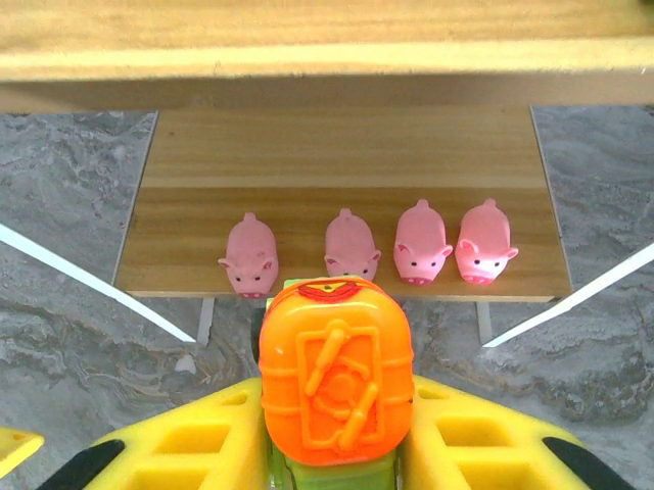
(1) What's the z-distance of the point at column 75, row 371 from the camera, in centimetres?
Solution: 39.6
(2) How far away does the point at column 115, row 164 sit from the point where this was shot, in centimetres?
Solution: 49.7
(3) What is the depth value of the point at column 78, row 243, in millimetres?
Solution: 454
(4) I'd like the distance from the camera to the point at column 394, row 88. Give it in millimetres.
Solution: 96
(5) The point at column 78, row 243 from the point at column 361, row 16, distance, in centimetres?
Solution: 46.6
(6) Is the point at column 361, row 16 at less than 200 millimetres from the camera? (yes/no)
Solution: Yes
